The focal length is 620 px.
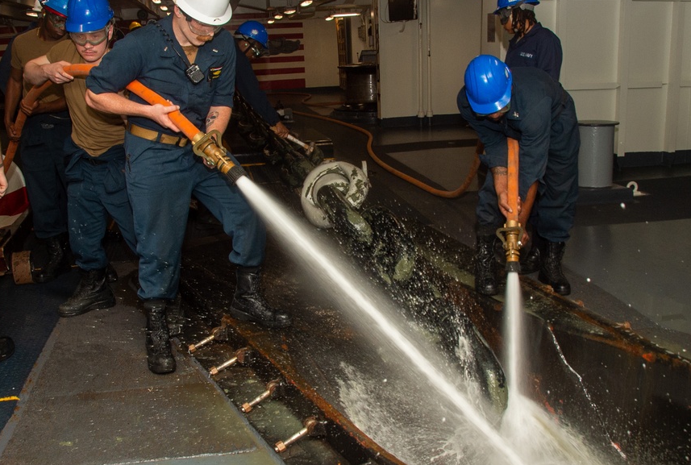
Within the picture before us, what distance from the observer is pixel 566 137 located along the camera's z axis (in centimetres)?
369

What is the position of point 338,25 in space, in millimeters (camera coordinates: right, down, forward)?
(-245, -7007, 21083)

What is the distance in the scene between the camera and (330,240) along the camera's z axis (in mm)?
4390

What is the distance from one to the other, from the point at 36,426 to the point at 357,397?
136 cm

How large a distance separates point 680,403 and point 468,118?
1869 mm

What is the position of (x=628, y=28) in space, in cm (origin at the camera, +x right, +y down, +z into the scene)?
(312, -225, 687)

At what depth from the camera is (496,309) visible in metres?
3.15

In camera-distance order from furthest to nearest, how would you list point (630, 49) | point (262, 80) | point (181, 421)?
point (262, 80), point (630, 49), point (181, 421)

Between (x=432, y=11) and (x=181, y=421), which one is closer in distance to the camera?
(x=181, y=421)

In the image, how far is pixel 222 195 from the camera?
10.1 ft

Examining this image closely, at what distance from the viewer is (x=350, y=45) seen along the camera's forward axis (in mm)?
20467

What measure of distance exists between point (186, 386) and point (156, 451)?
51 centimetres

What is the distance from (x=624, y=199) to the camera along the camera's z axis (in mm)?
5913

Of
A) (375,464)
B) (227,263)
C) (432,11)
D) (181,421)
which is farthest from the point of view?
(432,11)

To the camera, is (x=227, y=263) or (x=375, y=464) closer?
(x=375, y=464)

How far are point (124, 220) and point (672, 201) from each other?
490cm

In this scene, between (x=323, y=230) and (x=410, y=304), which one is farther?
(x=323, y=230)

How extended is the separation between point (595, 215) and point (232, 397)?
3.96 meters

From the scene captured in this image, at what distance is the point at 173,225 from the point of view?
296cm

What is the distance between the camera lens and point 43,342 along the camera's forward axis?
3389 millimetres

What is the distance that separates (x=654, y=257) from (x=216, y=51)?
10.8 ft

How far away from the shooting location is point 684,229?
4.93 metres

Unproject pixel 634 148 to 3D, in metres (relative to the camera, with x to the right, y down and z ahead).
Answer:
(3.46, -1.01, 7.46)
